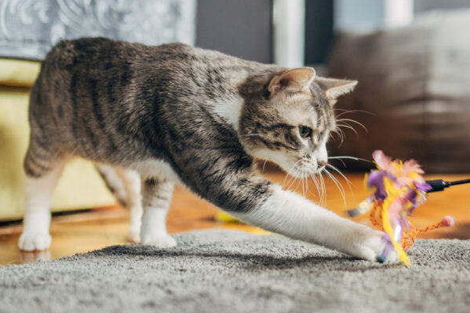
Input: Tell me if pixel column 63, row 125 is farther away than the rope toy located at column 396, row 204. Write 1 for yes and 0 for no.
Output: 1
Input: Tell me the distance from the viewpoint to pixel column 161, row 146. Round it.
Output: Roughly 38in
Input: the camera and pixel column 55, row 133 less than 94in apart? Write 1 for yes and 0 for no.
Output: 1
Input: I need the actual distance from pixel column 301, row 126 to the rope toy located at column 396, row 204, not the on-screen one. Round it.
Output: Roughly 7in
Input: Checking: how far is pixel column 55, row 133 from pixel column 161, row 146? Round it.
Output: Roughly 8in
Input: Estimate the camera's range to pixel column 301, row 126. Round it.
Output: Roughly 38in
